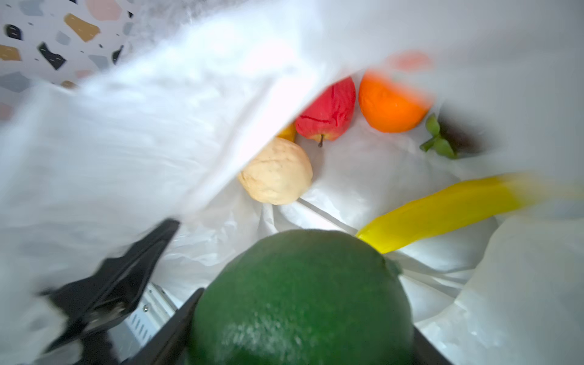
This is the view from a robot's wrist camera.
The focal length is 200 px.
**Question:** Camera-to-spot at (x=56, y=41) range?
**Answer:** approx. 42.4 cm

**Question:** the spot at (x=364, y=144) or the spot at (x=208, y=270) nearer to camera
**Answer:** the spot at (x=208, y=270)

**Question:** Checking: how far is the spot at (x=388, y=215) from my camera right now?
**Answer:** approx. 20.2 cm

**Question:** Does the spot at (x=196, y=314) or the spot at (x=391, y=103) sit farther from the camera?
**Answer:** the spot at (x=391, y=103)

**Question:** If I'm looking through this camera, how far away is the spot at (x=252, y=324)?
**Answer:** approx. 6.1 cm

